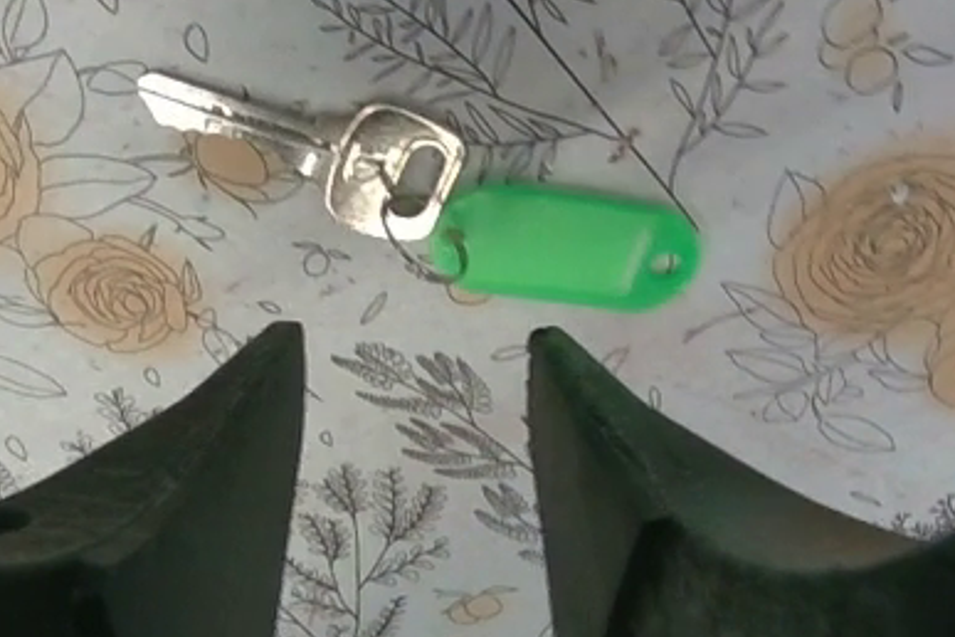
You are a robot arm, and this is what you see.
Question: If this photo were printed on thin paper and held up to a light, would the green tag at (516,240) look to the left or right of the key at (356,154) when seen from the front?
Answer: right

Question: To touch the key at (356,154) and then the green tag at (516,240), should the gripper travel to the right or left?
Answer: right

